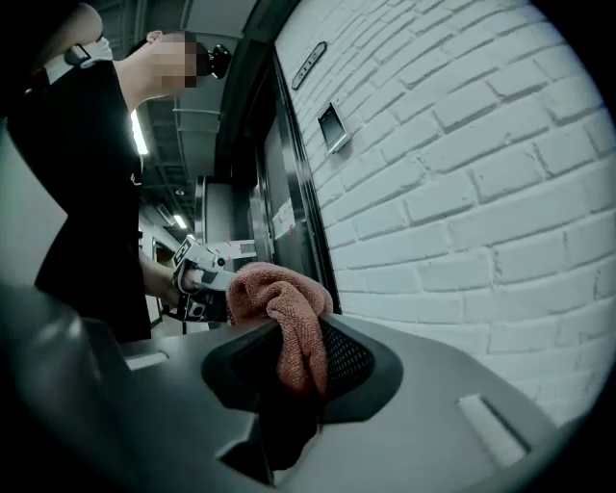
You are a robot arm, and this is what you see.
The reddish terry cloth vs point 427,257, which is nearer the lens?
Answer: reddish terry cloth
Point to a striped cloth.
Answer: Not in view.
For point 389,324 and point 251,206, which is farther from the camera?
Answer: point 251,206
